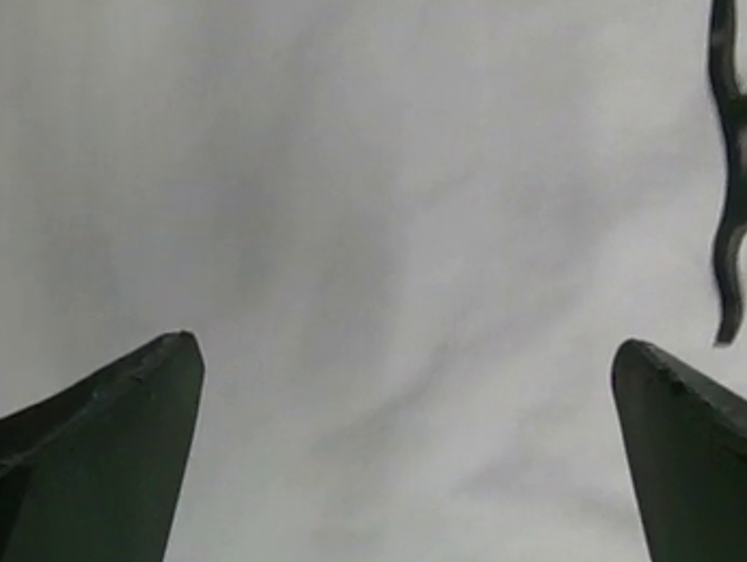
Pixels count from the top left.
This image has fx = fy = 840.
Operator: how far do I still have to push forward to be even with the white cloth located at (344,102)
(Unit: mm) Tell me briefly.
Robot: I'd say 83 millimeters.
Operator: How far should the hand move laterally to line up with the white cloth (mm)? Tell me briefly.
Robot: Estimate: 17 millimeters left.
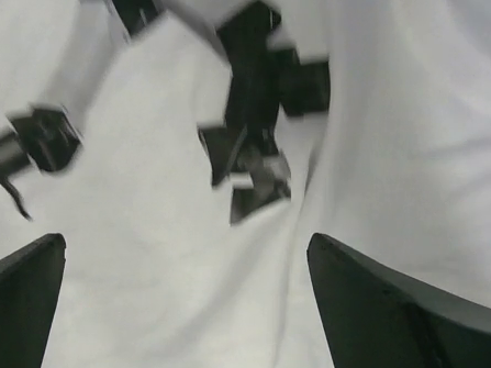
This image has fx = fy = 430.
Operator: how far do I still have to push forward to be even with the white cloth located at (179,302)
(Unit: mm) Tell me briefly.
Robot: I'd say 80 millimeters.
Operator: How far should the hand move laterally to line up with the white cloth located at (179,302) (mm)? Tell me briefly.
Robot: Estimate: 7 millimeters left.
